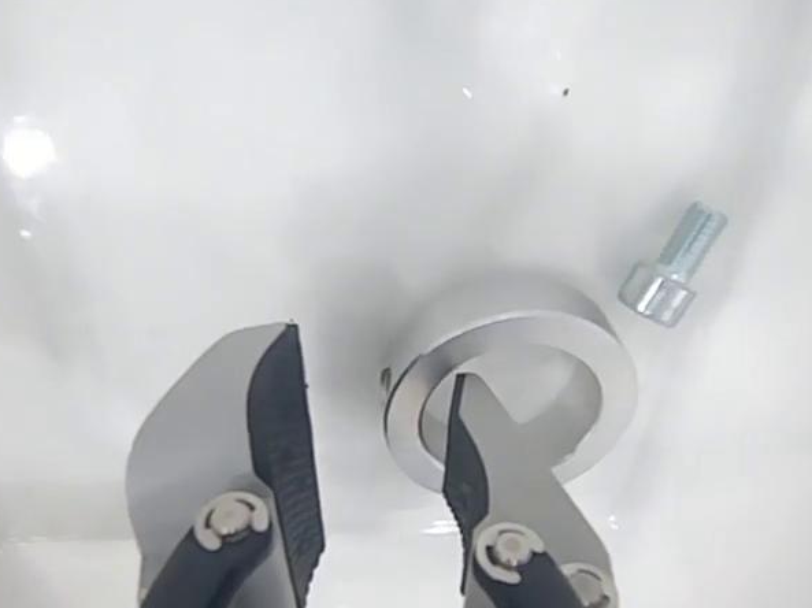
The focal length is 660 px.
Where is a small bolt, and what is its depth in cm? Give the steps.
Pixel: (675, 269)
Endpoints: (641, 317), (713, 210)
Size in the image = sqrt((713 - 641)^2 + (317 - 210)^2) = 129 px
Real size ≈ 2.3 cm
Depth = focal length * real size / size in the image = 660 * 2.3 / 129 = 11.8 cm
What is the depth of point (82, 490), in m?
0.159
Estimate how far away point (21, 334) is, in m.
0.132
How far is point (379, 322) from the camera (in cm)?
13.5
